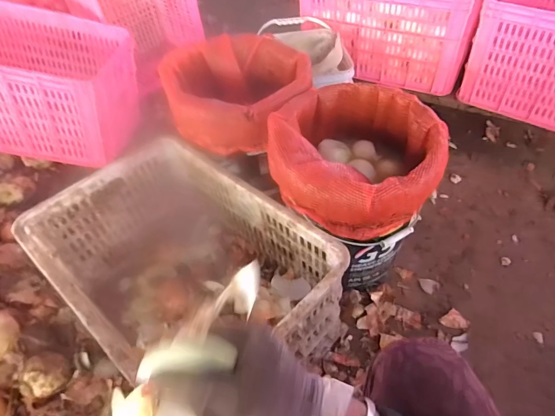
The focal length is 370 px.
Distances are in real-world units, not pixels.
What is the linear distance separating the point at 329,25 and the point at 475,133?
23.22 inches

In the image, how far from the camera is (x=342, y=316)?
2.709ft

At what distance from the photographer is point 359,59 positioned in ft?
3.943

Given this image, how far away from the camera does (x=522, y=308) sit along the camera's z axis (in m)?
0.823

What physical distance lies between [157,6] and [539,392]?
174.5 centimetres

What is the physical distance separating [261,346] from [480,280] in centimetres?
79.4

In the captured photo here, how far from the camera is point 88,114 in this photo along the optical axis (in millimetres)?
1040

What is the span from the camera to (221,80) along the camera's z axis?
947 millimetres

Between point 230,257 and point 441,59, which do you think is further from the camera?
point 441,59

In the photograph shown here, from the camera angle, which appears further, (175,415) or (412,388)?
(412,388)

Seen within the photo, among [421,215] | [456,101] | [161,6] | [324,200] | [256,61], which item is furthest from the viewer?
[161,6]

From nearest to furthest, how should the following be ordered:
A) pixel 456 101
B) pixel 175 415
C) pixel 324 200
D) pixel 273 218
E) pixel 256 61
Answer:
pixel 175 415 → pixel 324 200 → pixel 273 218 → pixel 256 61 → pixel 456 101

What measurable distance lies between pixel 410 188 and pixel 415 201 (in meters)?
0.056

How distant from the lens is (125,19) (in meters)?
1.533

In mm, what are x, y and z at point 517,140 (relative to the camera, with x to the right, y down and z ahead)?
(775, -217, 1162)

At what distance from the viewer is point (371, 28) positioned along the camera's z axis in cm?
110.6

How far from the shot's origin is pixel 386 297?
844 mm

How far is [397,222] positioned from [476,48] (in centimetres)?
66.1

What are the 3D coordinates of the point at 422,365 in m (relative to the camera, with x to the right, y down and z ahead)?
(0.135, 0.146, 0.339)

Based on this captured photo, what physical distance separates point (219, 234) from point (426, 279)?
505 mm

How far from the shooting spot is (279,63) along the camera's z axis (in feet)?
2.988

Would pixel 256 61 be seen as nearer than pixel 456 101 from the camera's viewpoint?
Yes

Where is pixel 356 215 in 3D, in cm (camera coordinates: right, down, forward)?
(12.8, 1.2, 59.6)
